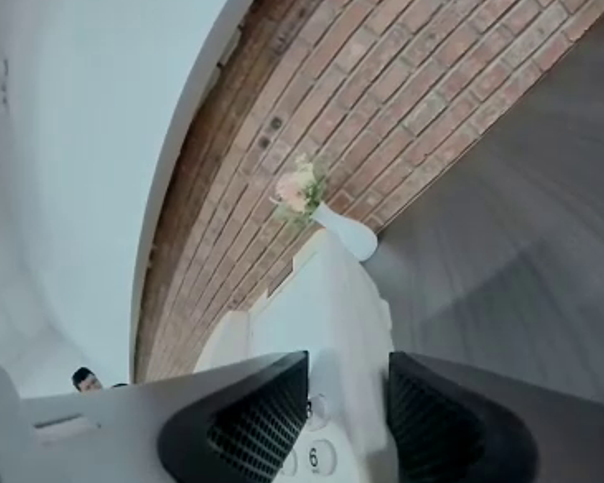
I need the depth offset of pixel <343, 162> relative to pixel <419, 404>, please. I need it in centimeters. Digits only.
Answer: 63.7
I need the depth offset of pixel <189, 323> relative to pixel <262, 194>, please. I need it in centimeters. Digits only.
Answer: 65.2
I need the depth offset of pixel <369, 167> relative to pixel <498, 245>, please. I need it in centimeters. Digits only.
Answer: 39.2
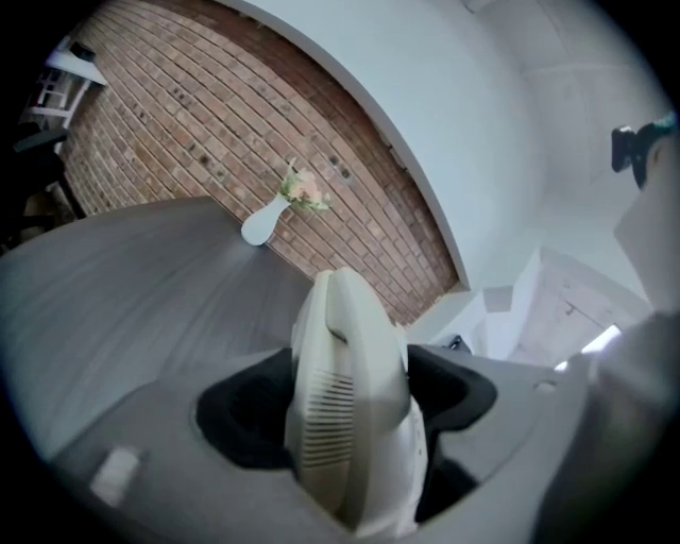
I need the depth offset of pixel <406, 227> relative to pixel <249, 351>, please. I need it in centimeters. Digits only.
Answer: 55.0
I need the depth offset of pixel <487, 340> relative to pixel <302, 241>, please. I need it in centimeters. Digits only.
Answer: 86.4
I need the depth offset of pixel <260, 203> relative to pixel <310, 175>, please. I need it in centimeters. Digits only.
Answer: 9.9
